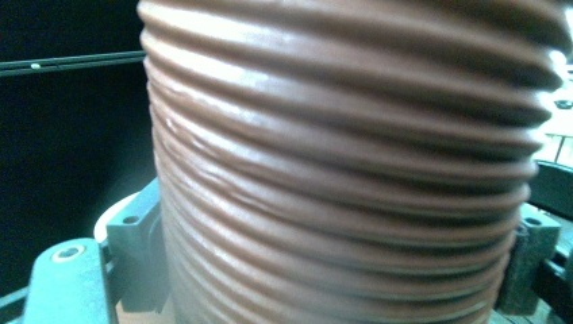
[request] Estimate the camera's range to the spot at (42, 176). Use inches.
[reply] approx. 41.4 in
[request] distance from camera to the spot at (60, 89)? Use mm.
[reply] approx. 1039 mm
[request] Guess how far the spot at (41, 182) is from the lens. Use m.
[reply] approx. 1.049 m
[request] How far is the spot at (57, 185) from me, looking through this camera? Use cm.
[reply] approx. 108.4 cm
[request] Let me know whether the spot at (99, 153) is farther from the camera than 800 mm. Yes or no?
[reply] yes
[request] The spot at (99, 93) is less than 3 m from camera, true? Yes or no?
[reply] yes
